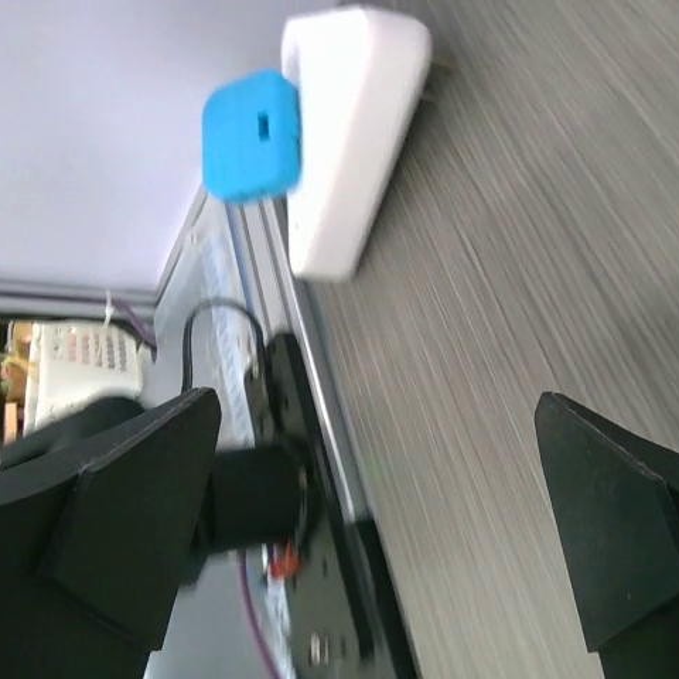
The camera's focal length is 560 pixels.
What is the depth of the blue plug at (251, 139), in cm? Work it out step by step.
Physical span ≈ 6.9 cm
Edge pixels: (251, 74), (251, 201)
Span in pixels = 201 − 74 = 127 px
Depth = focal length × physical span ÷ span in pixels = 560 × 6.9 ÷ 127 = 30.4 cm
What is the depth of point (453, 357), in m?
0.246
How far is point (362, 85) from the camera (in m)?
0.234
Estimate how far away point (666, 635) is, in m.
0.081
